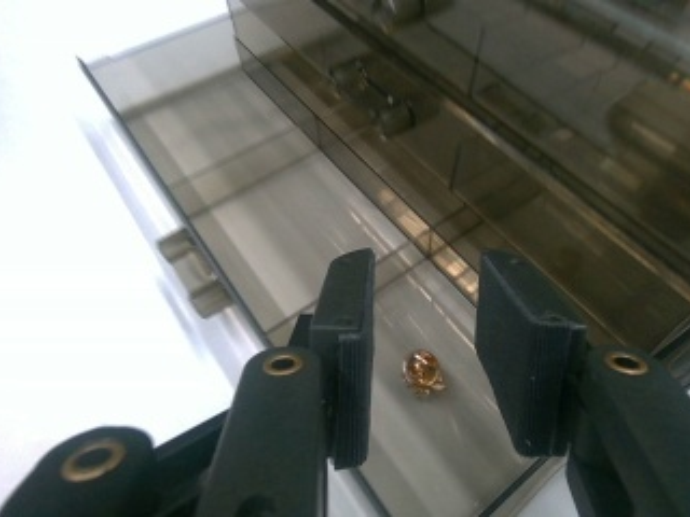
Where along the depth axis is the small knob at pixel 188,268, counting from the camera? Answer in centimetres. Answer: Approx. 15.8 centimetres
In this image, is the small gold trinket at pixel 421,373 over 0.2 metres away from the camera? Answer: No
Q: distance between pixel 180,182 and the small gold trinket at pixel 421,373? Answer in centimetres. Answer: Approx. 12.9 centimetres
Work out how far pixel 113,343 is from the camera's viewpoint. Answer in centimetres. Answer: Approx. 16.2 centimetres
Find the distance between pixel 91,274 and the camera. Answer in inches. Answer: Approx. 7.0 inches
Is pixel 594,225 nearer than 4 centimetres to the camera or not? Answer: No
